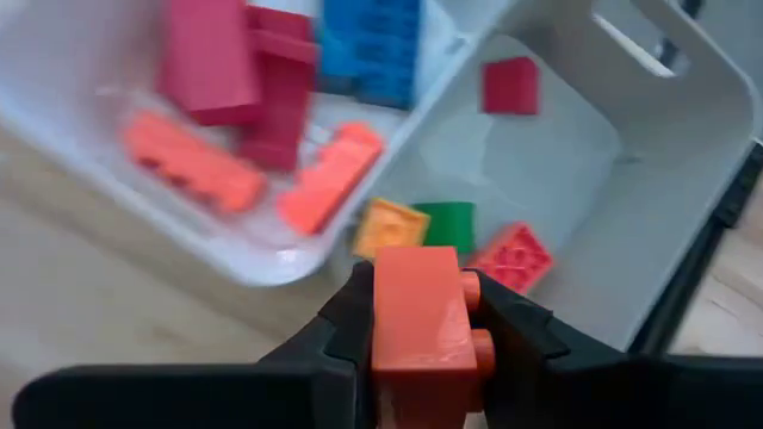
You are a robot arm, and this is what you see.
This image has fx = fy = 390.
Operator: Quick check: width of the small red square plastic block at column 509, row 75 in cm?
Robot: 3.4 centimeters
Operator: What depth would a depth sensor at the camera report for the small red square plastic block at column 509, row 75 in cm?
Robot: 23.8 centimeters
